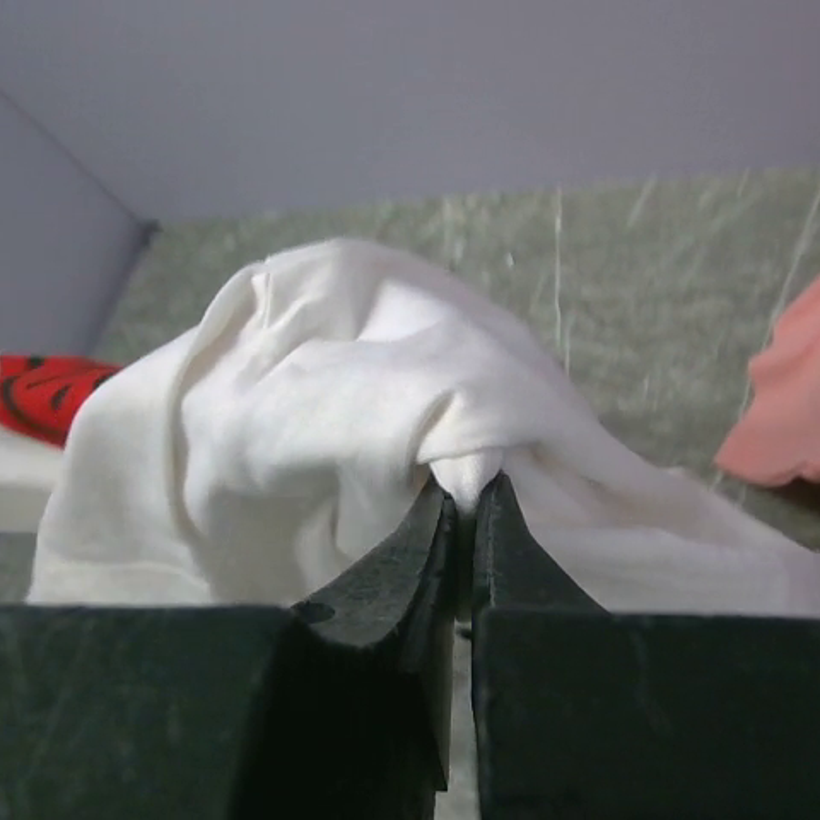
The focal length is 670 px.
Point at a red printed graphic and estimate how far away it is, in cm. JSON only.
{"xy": [35, 393], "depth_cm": 21.9}
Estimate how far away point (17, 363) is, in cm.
23.8
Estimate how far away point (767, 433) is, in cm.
45.9
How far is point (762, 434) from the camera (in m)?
0.46
